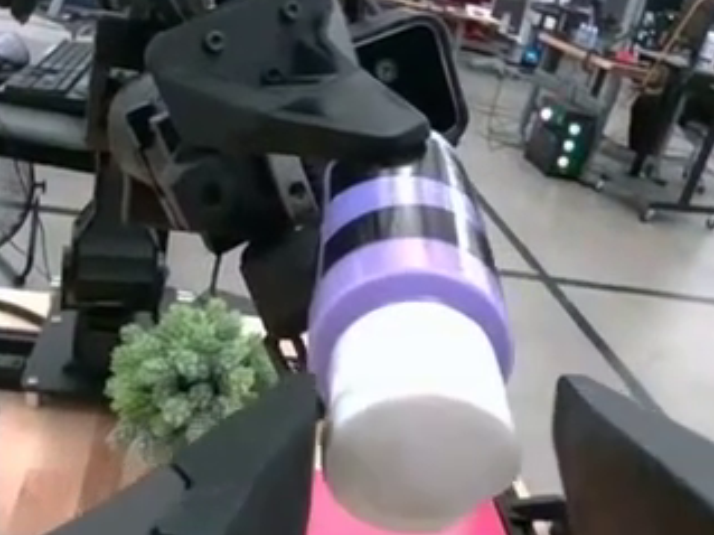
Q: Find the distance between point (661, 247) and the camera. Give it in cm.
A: Maybe 449.9 centimeters.
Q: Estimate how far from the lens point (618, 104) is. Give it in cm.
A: Estimated at 588.6 centimeters.
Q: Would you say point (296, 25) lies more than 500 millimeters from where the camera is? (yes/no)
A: no
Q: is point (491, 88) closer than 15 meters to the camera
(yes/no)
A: yes
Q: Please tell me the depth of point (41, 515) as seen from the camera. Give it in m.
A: 0.550 meters or so.
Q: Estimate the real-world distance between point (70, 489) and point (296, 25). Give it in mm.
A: Approximately 492 millimeters.
